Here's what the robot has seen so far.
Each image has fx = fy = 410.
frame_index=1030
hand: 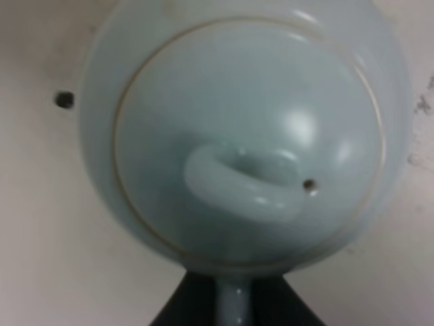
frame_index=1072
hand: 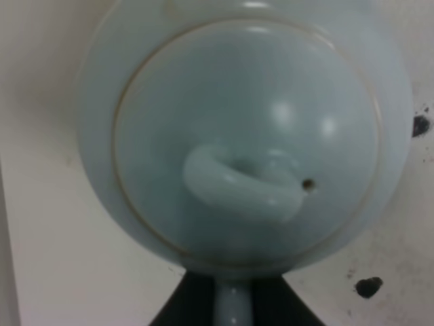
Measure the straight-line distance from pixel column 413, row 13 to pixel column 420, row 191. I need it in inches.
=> 2.4
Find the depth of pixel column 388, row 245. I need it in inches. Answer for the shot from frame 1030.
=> 9.0
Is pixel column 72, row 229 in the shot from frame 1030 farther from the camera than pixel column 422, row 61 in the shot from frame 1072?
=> yes
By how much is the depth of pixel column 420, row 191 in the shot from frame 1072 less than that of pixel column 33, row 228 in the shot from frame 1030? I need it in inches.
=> 4.1
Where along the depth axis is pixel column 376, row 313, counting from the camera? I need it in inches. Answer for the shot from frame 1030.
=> 9.6
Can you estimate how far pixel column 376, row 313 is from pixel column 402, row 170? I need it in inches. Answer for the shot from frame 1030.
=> 3.5
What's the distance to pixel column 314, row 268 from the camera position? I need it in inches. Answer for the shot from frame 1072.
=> 7.0
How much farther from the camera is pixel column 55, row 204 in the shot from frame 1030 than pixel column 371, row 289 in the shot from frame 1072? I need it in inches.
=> 3.0
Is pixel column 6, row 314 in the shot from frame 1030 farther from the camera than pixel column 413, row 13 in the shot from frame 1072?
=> yes
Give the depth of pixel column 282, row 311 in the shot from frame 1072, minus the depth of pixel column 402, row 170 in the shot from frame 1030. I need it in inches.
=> -5.0
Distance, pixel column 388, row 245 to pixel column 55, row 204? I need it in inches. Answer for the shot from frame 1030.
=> 7.6
